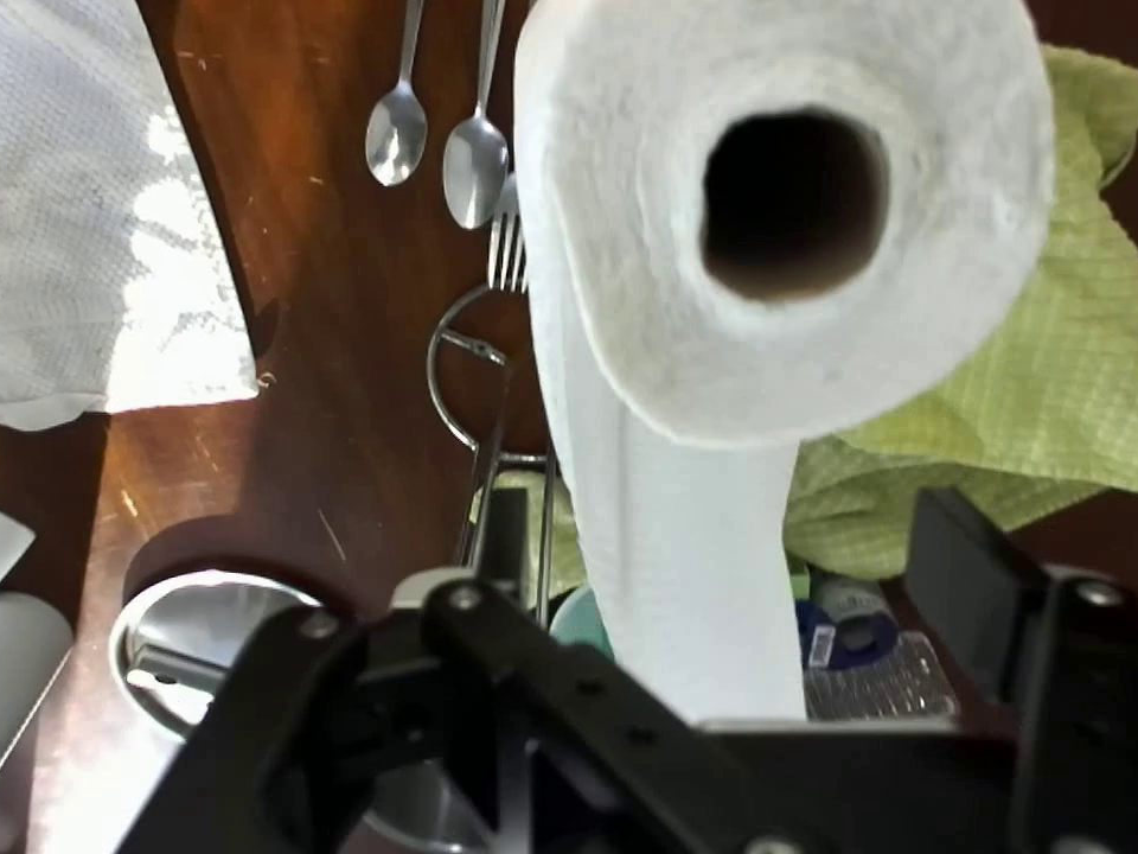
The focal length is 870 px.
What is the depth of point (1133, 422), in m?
0.447
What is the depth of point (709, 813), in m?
0.072
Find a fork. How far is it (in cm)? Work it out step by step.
Location: (506, 274)
Edges: (507, 173), (507, 291)
Span in the image = 291 - 173 = 118 px
Actual span ≈ 6.5 cm
Depth = focal length × actual span / span in the image = 870 × 6.5 / 118 = 47.9 cm
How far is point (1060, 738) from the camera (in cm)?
8.5
